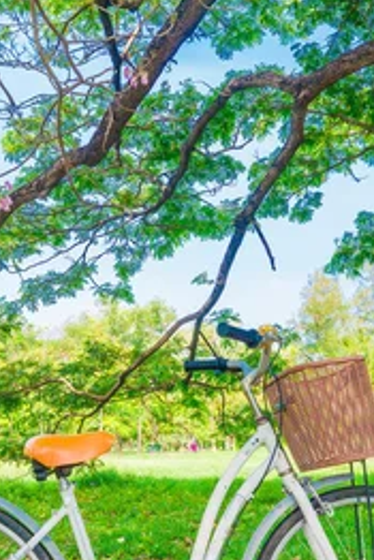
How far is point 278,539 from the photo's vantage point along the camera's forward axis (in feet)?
9.46

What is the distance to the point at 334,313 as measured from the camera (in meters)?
35.3

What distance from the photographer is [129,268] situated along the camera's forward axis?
7.19 meters

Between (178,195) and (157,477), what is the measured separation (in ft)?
17.3

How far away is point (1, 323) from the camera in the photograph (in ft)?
22.8

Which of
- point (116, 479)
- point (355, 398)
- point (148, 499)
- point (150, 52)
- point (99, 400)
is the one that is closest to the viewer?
point (355, 398)

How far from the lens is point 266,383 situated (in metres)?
2.90

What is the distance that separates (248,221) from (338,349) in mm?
25682

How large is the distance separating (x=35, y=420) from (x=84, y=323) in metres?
15.7

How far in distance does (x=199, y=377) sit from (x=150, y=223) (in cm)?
116

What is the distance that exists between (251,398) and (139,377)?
3465mm

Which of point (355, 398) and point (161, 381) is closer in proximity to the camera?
point (355, 398)

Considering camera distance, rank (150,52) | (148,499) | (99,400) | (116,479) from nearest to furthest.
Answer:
(150,52), (99,400), (148,499), (116,479)

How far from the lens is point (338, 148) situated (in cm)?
726

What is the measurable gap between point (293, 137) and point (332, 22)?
2.10 metres

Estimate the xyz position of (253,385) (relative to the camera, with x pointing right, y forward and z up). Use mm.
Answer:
(204, 2919, -328)

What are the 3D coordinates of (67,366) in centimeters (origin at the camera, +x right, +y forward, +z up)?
(-89, 677, -63)

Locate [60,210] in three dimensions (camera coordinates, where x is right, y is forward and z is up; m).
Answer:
(-0.85, 6.11, 0.47)

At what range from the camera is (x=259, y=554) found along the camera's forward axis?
2.89 metres

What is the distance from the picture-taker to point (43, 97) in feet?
13.9

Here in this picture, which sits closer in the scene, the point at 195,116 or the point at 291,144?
the point at 291,144

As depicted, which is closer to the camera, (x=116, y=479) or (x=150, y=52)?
(x=150, y=52)

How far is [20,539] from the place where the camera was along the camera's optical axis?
106 inches
